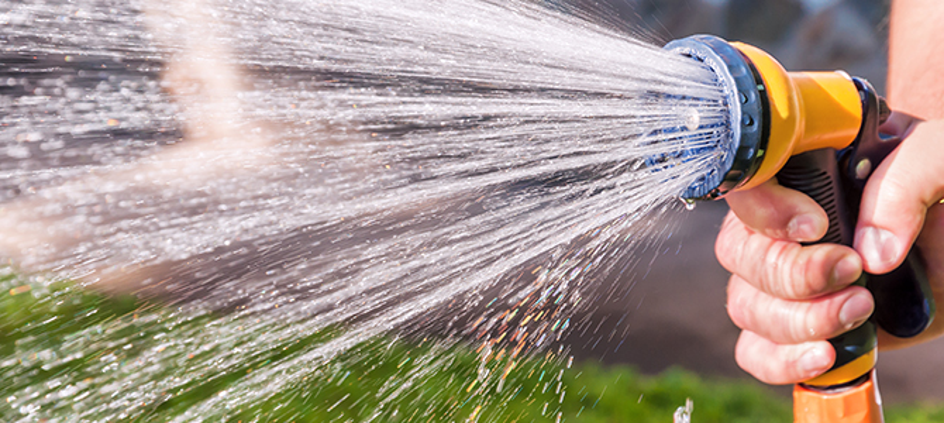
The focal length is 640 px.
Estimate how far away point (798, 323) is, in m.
0.304
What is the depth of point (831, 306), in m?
0.291
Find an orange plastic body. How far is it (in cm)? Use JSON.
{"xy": [802, 112], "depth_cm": 24.7}
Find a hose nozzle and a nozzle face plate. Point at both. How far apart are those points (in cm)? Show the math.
Hose nozzle: at (769, 112), depth ≈ 23.5 cm
Nozzle face plate: at (738, 112), depth ≈ 23.3 cm
Gap across the image ≈ 1.2 cm
Depth gap = 23.5 − 23.3 = 0.2 cm
Total distance = √(gap across the image² + depth gap²) = √(1.2² + 0.2²) = 1.2 cm
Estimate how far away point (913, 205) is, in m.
0.275
